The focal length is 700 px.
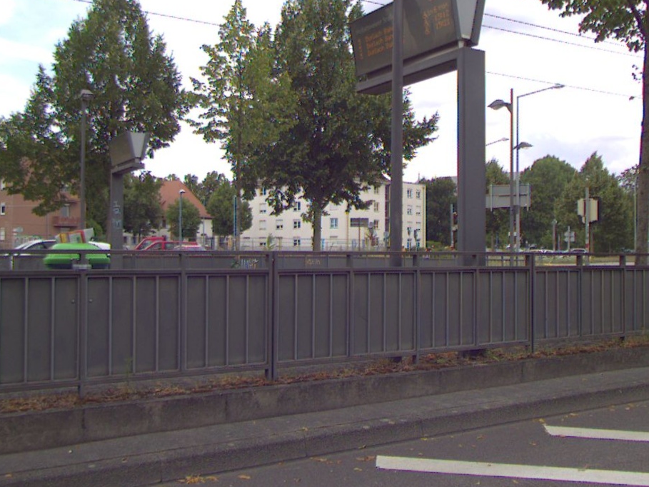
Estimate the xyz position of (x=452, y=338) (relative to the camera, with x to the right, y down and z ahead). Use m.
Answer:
(1.13, 0.81, 6.34)

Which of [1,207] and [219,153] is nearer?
[219,153]

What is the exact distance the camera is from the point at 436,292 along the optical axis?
628 cm

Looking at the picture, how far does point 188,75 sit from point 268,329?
13414 mm

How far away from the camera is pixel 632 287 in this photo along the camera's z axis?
7.82m

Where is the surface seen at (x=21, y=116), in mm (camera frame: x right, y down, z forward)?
(-11756, -4727, 26811)

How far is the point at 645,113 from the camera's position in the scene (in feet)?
28.1

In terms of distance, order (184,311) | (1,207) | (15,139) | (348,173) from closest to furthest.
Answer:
(184,311), (15,139), (348,173), (1,207)

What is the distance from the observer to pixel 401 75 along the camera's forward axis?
737cm

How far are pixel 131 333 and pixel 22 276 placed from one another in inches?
31.5

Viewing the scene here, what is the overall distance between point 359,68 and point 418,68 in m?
0.96

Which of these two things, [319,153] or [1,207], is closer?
[319,153]

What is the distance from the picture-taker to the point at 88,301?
15.2 feet

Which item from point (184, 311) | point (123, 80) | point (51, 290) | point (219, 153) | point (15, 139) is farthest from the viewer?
point (219, 153)

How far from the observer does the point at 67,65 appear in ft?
81.8

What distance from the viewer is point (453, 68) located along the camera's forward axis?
21.5 feet

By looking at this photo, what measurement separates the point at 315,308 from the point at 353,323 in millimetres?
389

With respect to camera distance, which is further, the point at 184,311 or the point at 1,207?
the point at 1,207

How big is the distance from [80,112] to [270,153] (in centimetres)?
858

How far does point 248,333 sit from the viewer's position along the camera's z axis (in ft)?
17.2

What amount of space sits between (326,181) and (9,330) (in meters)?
29.7

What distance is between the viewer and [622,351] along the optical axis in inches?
291

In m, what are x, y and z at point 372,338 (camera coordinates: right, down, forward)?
(0.39, 0.76, 5.89)
